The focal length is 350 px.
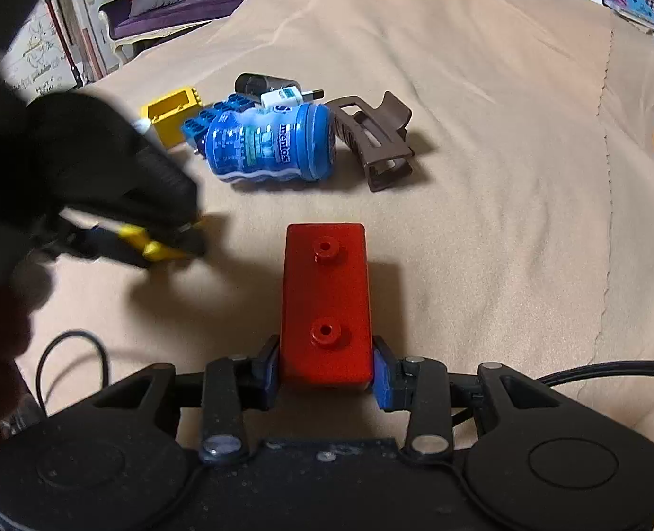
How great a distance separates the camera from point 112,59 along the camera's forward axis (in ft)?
6.22

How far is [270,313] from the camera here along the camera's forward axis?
0.18 metres

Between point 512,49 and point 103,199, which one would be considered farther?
point 512,49

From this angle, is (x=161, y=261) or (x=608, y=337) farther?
(x=161, y=261)

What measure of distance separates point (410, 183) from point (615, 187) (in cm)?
19.8

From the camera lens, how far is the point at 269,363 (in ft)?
0.34

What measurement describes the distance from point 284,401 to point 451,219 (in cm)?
14.2

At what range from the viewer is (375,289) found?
0.18 metres

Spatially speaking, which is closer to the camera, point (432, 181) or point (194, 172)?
point (432, 181)

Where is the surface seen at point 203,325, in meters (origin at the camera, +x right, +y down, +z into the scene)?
(-0.066, 0.032, 0.179)

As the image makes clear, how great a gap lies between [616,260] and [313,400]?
0.711 ft

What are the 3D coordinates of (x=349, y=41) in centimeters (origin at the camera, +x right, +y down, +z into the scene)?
(2.9, -29.1, 39.5)

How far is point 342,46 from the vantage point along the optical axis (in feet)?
1.28

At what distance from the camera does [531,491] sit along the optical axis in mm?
40

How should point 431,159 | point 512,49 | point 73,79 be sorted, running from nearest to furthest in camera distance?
point 431,159
point 512,49
point 73,79

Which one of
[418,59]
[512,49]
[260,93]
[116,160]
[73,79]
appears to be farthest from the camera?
[73,79]

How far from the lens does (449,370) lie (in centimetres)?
15.6

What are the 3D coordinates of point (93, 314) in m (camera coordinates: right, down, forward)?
(-0.154, 0.033, 0.196)

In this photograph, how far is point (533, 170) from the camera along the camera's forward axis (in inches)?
9.16

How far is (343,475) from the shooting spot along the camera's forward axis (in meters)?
0.05

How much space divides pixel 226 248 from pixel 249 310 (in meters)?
0.05

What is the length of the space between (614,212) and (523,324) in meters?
0.15

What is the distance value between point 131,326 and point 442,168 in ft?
0.74
